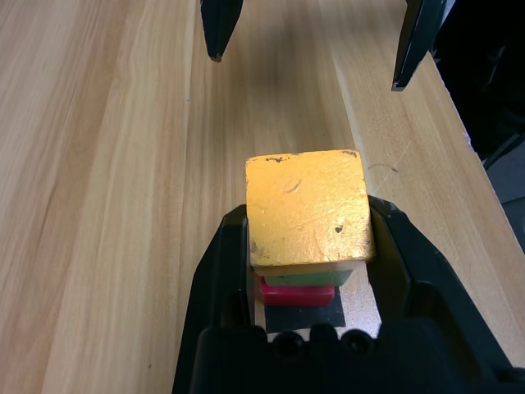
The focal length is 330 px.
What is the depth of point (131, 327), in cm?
19.9
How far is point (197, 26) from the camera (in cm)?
33.4
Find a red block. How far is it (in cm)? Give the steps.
Location: (276, 295)
Opposite edges: (260, 291), (331, 300)
Size in the image = √((331 − 260)² + (300 − 291)²) = 72 px
Actual size ≈ 4.1 cm
Depth = focal length × actual size / size in the image = 330 × 4.1 / 72 = 18.8 cm
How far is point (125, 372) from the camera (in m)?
0.188
